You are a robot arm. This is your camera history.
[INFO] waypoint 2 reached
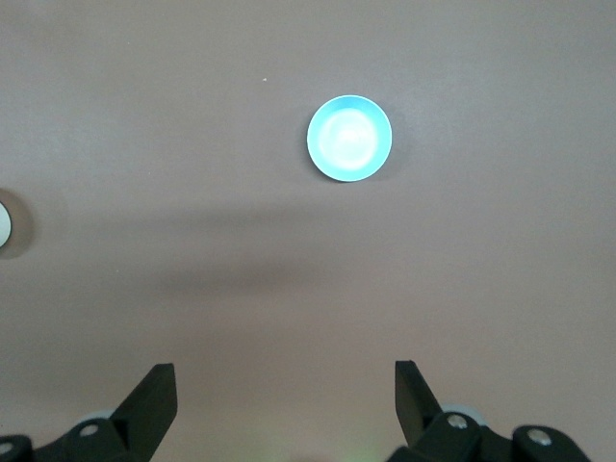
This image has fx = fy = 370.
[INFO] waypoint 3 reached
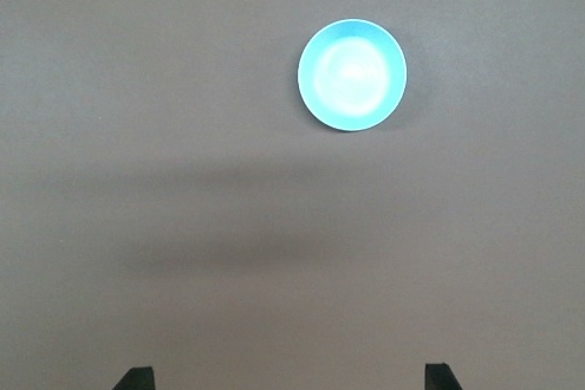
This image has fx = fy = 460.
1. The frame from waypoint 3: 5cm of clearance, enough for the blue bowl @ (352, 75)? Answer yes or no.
no
